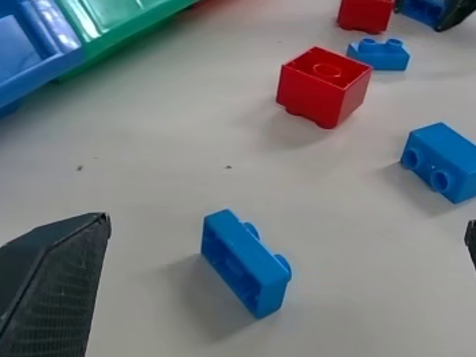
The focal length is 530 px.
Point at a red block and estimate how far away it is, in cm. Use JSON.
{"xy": [323, 84], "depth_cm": 23.0}
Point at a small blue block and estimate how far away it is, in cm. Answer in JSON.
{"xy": [385, 57], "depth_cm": 29.0}
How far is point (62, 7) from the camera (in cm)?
20.5
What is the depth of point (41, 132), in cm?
21.0
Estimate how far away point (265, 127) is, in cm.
23.7
